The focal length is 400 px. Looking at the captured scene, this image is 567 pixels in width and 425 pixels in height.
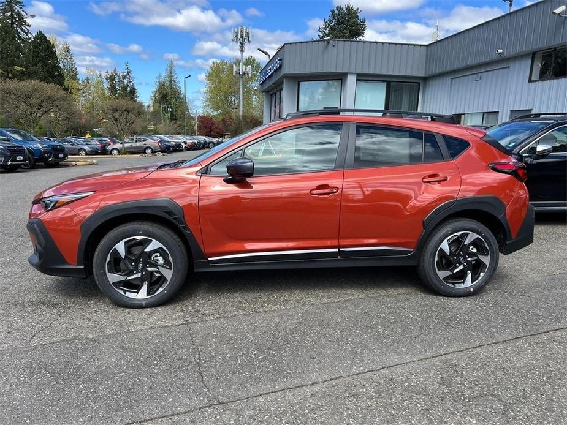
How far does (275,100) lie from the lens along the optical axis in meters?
24.1

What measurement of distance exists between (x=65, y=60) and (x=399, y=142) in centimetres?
7952

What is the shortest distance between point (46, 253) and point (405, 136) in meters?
3.30

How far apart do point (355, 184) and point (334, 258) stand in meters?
0.69

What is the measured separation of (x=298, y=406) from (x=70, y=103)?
24479 millimetres

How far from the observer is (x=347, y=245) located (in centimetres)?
356

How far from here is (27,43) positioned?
173 feet

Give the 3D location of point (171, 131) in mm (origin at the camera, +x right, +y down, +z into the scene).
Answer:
(-15657, -11399, 55562)

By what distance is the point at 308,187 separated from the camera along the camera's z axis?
3.41 m

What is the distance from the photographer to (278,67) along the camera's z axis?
725 inches

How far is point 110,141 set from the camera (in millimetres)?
36156

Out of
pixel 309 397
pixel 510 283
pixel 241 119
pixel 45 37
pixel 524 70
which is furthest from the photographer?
pixel 45 37

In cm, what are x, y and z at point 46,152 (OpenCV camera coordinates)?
(-981, -247, 1638)

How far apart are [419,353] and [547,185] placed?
4677mm

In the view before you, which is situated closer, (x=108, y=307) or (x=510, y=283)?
(x=108, y=307)

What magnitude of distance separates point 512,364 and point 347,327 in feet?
3.75

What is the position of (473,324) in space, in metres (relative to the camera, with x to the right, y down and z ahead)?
(1.54, 0.91, 3.21)

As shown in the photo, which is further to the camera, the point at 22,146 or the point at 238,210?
the point at 22,146

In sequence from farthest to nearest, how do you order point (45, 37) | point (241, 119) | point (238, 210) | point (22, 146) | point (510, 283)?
point (45, 37)
point (241, 119)
point (22, 146)
point (510, 283)
point (238, 210)

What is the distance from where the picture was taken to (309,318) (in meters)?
3.28

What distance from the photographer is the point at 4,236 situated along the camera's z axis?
18.6 ft

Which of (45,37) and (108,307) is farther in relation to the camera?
(45,37)

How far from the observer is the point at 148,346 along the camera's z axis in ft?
9.34
